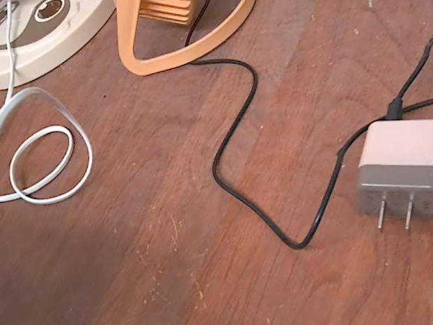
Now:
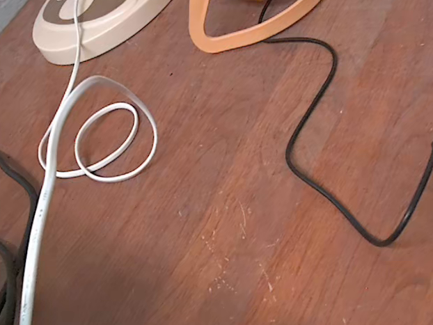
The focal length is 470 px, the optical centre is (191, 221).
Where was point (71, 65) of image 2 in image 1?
[5, 90]
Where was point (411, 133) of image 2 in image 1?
[323, 144]
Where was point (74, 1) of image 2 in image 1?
[6, 27]
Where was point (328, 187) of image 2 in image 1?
[251, 197]
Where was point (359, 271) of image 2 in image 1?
[281, 273]
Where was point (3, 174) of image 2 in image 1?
out of view
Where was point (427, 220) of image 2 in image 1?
[339, 223]
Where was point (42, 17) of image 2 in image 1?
out of view
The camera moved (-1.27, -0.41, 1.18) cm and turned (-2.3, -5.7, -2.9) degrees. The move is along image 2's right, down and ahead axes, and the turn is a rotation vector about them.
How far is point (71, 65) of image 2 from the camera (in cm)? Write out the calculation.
Match in image 1: (5, 90)
Lens distortion: small, but non-square pixels can throw off triangulation
Depth by eye ≈ 51.3 cm
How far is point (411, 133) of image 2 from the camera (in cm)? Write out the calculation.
Match in image 1: (323, 144)
Lens distortion: small, but non-square pixels can throw off triangulation
Depth by eye ≈ 26.6 cm
